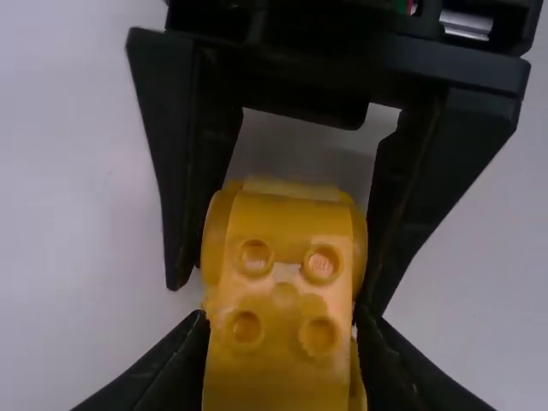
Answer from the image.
> I want to touch the yellow block assembly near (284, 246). How should I move, in my own frame?
0.0 cm to the right, 2.4 cm up and 0.7 cm forward.
